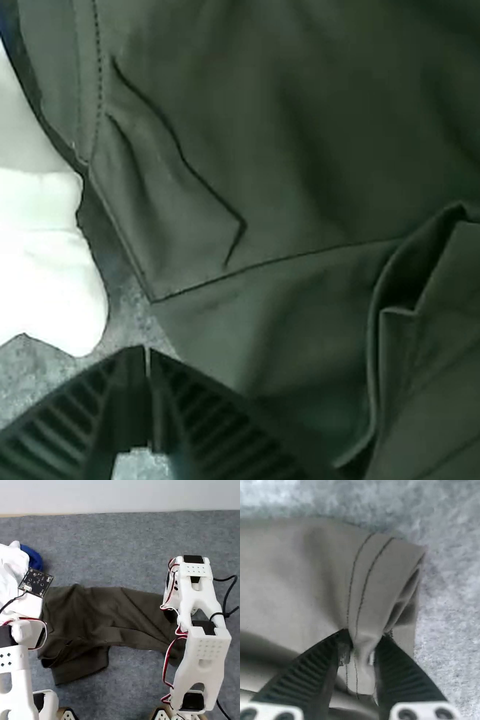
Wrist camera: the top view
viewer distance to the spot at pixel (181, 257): 20.9 centimetres
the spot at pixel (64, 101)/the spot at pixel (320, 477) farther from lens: The spot at pixel (64, 101)
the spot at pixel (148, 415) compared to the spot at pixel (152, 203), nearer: The spot at pixel (148, 415)
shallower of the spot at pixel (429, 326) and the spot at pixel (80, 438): The spot at pixel (80, 438)
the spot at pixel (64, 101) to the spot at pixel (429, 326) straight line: 12.9 centimetres
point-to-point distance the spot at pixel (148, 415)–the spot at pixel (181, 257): 9.3 centimetres
